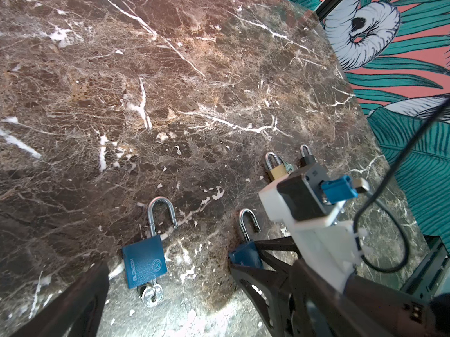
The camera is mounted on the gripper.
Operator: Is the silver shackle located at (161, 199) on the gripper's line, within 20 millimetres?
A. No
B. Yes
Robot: A.
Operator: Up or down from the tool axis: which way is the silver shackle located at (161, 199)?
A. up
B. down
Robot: B.
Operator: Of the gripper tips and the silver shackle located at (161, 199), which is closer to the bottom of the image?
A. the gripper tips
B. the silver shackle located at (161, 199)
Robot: A.
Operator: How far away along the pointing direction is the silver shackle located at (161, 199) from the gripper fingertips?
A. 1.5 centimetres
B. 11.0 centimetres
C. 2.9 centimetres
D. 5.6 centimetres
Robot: B.
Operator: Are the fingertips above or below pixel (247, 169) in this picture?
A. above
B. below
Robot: B.
